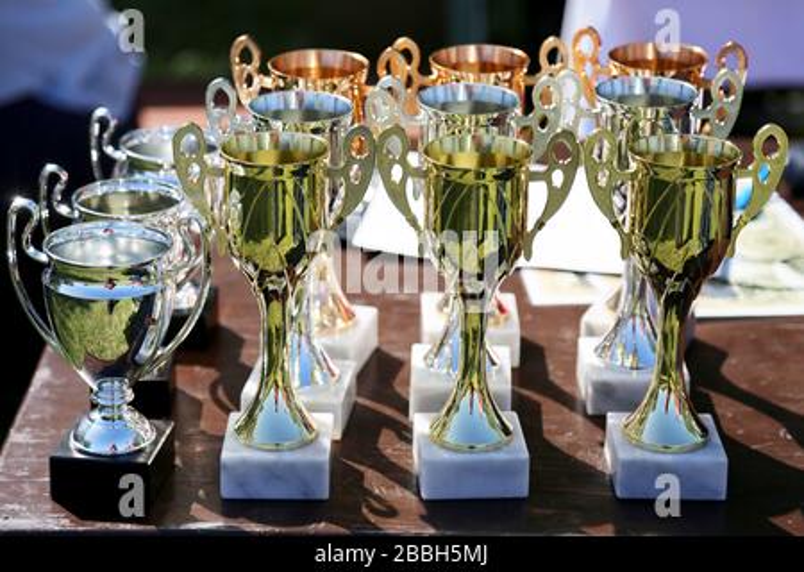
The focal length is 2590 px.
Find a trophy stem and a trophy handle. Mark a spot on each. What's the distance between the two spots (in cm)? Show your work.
Trophy stem: pixel (274, 379), depth ≈ 133.5 cm
Trophy handle: pixel (199, 299), depth ≈ 134.5 cm
Offset in the image plane ≈ 5.7 cm
Depth offset = 134.5 - 133.5 = 1.0 cm
Total distance = √(offset in the image plane² + depth offset²) = √(5.7² + 1.0²) = 5.8 cm
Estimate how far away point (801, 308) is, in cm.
157.7
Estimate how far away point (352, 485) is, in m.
1.339
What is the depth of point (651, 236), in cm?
129.8
